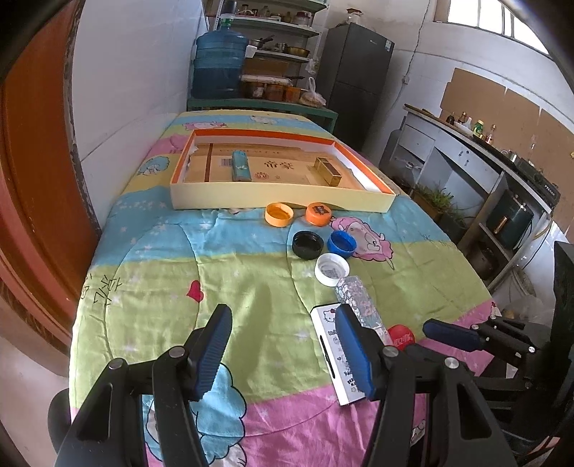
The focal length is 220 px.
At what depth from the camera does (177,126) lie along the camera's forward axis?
479mm

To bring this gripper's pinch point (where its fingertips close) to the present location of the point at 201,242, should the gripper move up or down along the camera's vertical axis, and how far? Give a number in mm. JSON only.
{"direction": "up", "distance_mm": 42}

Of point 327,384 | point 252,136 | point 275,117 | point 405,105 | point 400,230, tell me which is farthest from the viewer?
point 405,105

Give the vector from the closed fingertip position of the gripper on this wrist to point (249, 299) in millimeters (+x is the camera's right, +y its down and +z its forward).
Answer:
(-27, 3, 36)

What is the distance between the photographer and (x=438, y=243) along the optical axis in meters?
0.288

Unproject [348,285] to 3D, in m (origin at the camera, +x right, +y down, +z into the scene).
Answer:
(0.052, 0.028, 0.172)

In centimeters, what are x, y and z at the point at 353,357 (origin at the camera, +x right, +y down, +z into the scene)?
(3.0, 4.6, 8.4)

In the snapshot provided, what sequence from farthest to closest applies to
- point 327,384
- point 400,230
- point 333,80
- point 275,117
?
point 333,80
point 275,117
point 400,230
point 327,384

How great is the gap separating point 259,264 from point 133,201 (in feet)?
0.604

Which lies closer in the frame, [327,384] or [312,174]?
[327,384]

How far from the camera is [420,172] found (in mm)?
1213

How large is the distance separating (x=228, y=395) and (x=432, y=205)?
1.480 meters

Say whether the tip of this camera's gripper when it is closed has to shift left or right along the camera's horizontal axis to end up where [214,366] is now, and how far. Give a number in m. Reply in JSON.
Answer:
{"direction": "left", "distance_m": 0.030}

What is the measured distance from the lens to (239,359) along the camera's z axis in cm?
13.2

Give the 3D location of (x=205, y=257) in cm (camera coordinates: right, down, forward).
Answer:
(-7.0, 0.6, 18.7)

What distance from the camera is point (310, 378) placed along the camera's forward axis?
13.2 centimetres

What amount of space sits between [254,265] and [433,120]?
148.0cm

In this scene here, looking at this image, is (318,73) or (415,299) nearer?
(415,299)

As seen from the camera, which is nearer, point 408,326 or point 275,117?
point 408,326

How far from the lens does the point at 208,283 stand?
0.169 metres

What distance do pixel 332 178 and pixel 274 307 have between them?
0.233 metres

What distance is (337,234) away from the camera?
230 mm

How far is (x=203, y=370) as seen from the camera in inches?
2.79

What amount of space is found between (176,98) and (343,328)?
82.4 cm

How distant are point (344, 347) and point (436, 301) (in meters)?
0.173

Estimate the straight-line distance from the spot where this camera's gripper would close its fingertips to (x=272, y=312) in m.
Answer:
0.036

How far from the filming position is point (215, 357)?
3.37 inches
